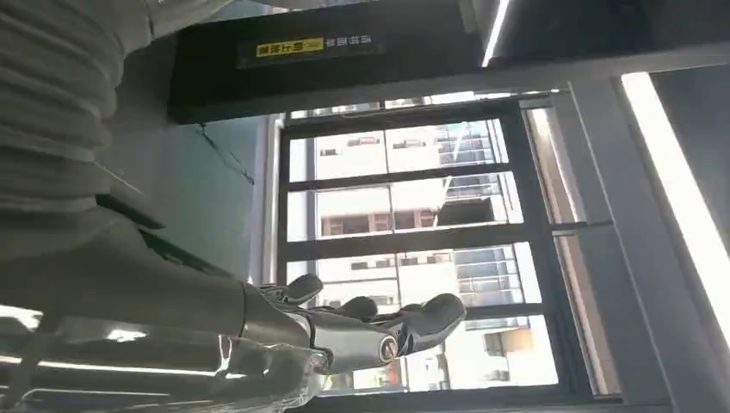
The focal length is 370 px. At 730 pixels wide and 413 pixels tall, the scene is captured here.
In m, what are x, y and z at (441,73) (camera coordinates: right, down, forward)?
(0.095, -0.171, 0.467)

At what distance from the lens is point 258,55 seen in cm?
50.5

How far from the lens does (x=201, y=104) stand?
492 mm

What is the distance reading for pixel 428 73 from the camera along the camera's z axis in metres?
0.470

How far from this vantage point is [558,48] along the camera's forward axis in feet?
1.489

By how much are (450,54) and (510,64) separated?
7.4 centimetres

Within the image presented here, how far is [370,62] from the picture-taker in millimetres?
484

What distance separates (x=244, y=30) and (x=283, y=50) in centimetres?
7.3

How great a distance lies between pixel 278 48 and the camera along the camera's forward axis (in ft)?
1.656

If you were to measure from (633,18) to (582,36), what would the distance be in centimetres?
6.5

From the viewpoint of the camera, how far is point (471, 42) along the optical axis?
0.474 m

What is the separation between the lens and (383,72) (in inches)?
18.79

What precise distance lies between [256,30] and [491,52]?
31.9 centimetres

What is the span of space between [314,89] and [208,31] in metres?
0.195

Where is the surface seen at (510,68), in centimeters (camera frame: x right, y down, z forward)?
(17.9, -17.5, 45.9)

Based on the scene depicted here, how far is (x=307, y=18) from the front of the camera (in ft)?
1.700

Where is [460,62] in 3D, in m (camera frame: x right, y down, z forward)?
(0.119, -0.185, 0.467)

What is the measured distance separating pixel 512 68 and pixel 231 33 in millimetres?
383
